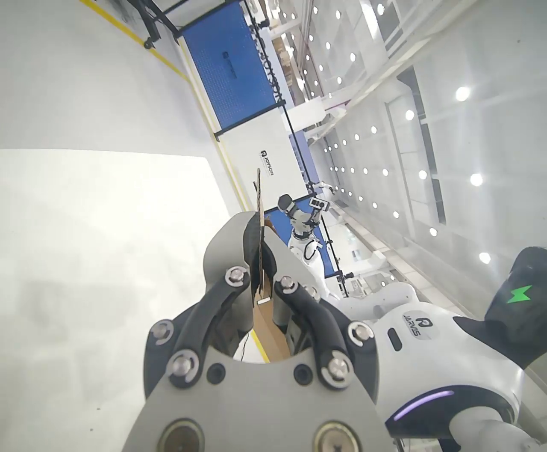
Compute the depth of the spot at pixel (354,314) in camera coordinates.
0.73 m
Depth reading at the spot at pixel (269,171)?
3.24 m
How much distance separates the camera from the spot at pixel (248,61)?
2.81 m
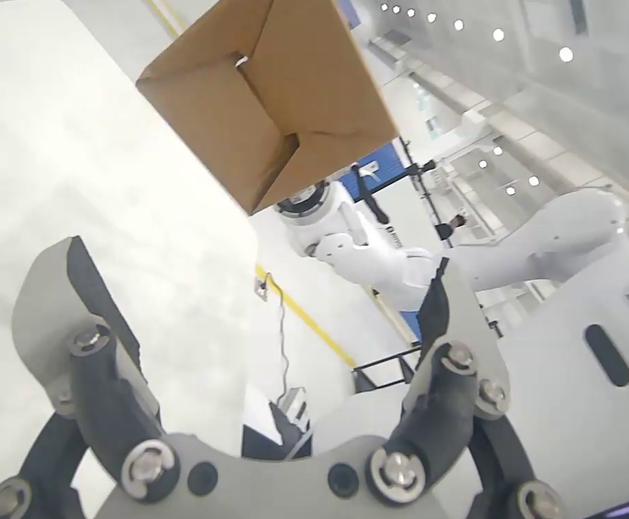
Compute the depth of the spot at pixel (386,179) in camera coordinates.
3.53 m
Depth reading at the spot at pixel (350,384)?
2.56 m
How much distance separates the camera from the spot at pixel (181,16)?
2.41 m
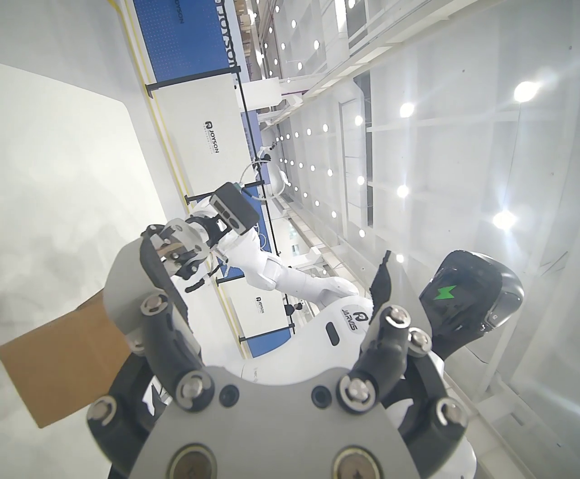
Compute the depth of the spot at pixel (449,76) in camera coordinates.
3.33 m
Depth reading at the spot at pixel (371,374)?
0.06 m
How much distance separates the camera from the spot at pixel (211,173)?
3.06 m
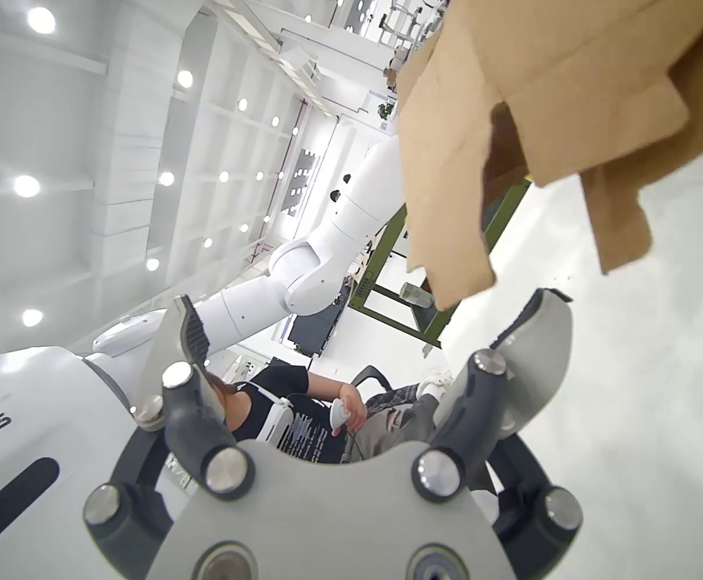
Compute the depth of the spot at pixel (139,346) in camera coordinates.
0.39 m
Depth reading at the spot at pixel (237,158)?
4.80 m
How much distance separates the camera from the spot at pixel (186,317)?
0.10 m
